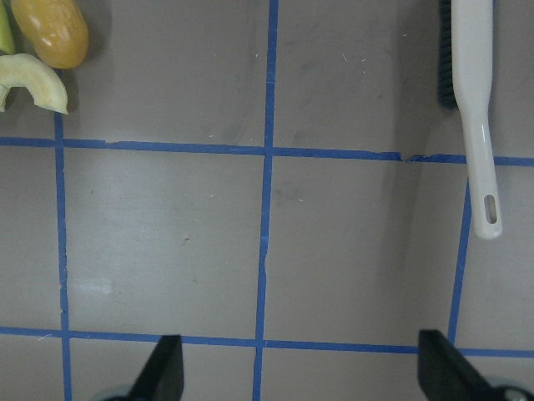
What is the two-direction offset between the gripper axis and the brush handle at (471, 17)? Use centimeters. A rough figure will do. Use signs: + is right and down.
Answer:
18, -21
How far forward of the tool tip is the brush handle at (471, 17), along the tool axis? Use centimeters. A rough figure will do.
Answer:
24
